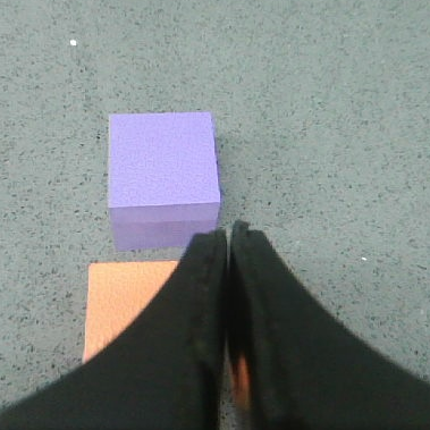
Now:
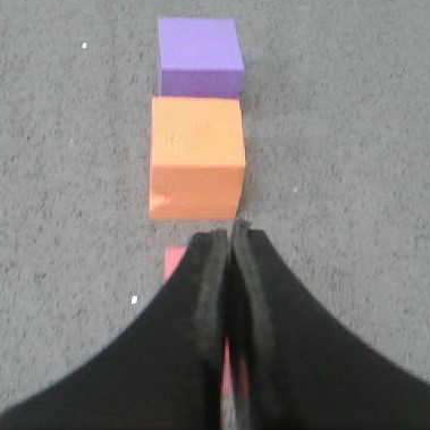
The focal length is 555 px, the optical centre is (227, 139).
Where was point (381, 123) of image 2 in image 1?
[405, 229]
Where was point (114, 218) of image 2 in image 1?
hidden
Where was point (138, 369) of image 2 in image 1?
on the gripper
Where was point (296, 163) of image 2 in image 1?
hidden
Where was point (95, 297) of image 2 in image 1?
out of view
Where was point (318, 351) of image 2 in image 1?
on the gripper
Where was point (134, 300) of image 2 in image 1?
out of view
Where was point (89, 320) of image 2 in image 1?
out of view
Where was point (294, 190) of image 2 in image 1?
hidden
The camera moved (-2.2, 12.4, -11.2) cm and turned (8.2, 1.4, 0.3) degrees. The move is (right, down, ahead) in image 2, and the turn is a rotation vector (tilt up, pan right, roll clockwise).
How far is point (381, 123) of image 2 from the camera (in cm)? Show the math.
In image 1: (405, 229)
Lens distortion: small
With the camera's turn undone = (405, 229) rotated by (-8.2, -1.4, -0.3) degrees = (397, 311)
Shift in y = 311 - 123 = 188 px
Pixels from centre = 311 - 139 = 172 px
Depth = (focal length · move down - pixels from centre · move ahead) / shift = (555 · 12.4 - 172 · (-11.2)) / 188 = (6882 - (-1926.4)) / 188 = 8808.4 / 188 = 46.9 cm
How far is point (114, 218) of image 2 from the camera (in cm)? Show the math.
In image 1: hidden, so can't triangulate
Depth by eye ≈ 38.0 cm
